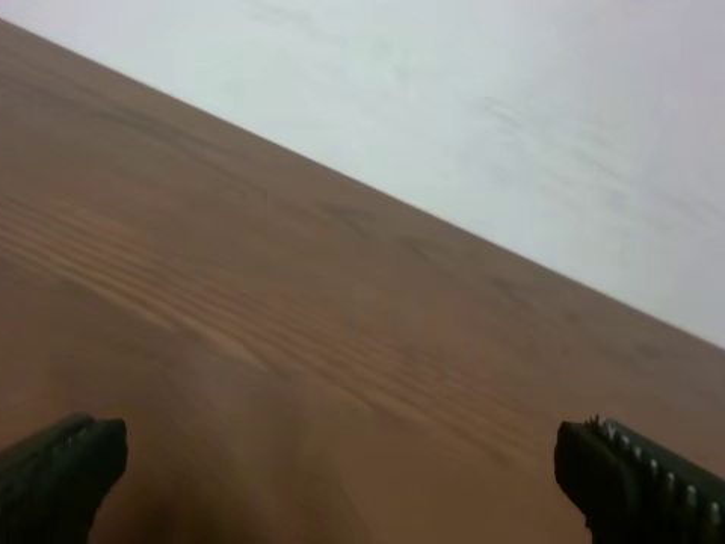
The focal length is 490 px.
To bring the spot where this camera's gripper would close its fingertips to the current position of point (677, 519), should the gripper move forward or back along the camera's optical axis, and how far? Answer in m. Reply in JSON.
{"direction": "back", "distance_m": 0.031}

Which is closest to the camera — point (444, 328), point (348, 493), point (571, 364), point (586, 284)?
point (348, 493)

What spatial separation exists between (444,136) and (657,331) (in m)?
0.360

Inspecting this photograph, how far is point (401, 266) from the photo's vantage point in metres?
0.487

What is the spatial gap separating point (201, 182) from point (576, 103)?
410 mm

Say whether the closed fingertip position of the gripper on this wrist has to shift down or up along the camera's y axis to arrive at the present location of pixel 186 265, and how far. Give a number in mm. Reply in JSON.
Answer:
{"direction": "up", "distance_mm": 39}

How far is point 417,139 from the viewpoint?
0.580 metres

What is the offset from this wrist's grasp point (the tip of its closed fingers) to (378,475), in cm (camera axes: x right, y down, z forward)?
(1.4, 8.4, 19.0)

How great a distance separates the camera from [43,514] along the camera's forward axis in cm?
6.9

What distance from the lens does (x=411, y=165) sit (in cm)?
59.5

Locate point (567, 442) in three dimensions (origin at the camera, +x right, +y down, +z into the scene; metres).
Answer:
(0.039, 0.032, 0.094)

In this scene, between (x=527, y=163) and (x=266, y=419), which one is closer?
(x=266, y=419)

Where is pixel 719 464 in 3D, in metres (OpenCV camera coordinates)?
(0.316, 0.171, 0.442)

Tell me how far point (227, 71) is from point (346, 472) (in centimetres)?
46.4

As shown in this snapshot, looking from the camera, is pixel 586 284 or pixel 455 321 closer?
pixel 455 321

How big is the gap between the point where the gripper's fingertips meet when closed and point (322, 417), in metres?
0.215

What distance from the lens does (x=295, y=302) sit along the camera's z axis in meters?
0.376

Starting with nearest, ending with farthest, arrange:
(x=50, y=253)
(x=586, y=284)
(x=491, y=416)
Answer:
(x=50, y=253), (x=491, y=416), (x=586, y=284)

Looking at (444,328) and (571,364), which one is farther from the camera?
(571,364)

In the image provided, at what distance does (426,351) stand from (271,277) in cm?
13.8

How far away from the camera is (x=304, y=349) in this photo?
34.0cm

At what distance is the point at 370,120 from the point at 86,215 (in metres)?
0.334

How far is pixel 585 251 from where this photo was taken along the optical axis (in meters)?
0.638

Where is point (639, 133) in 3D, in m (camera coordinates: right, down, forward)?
(0.311, -0.155, 0.559)

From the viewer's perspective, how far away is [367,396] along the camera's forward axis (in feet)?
1.086

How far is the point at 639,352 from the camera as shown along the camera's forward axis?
0.554 meters

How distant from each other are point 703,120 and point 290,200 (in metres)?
0.459
